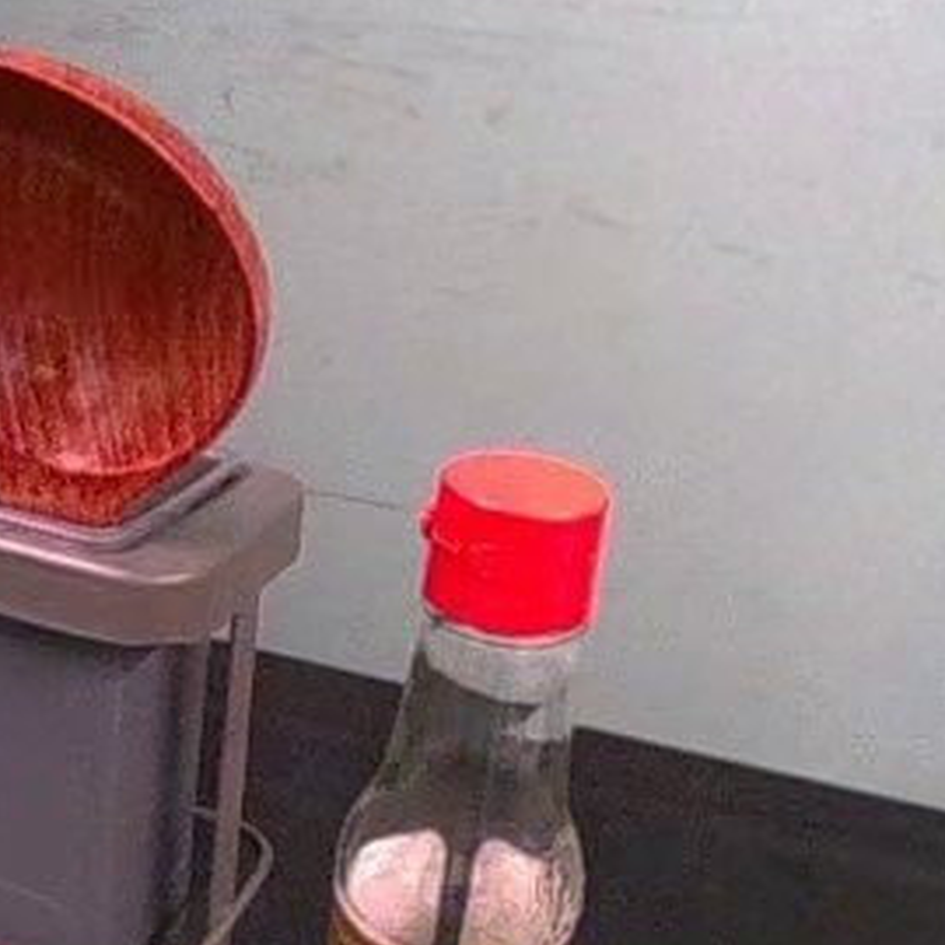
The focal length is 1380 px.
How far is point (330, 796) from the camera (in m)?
0.45
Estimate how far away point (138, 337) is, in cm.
19.6
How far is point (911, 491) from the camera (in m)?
0.72
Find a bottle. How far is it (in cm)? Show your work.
Location: (456, 915)
Opposite edges: (336, 848), (582, 882)
Size in pixels = sqrt((582 - 336)^2 + (882 - 848)^2) = 248 px
True size: about 4.5 cm
Distance = focal length * true size / size in pixels = 1380 * 4.5 / 248 = 25.0 cm
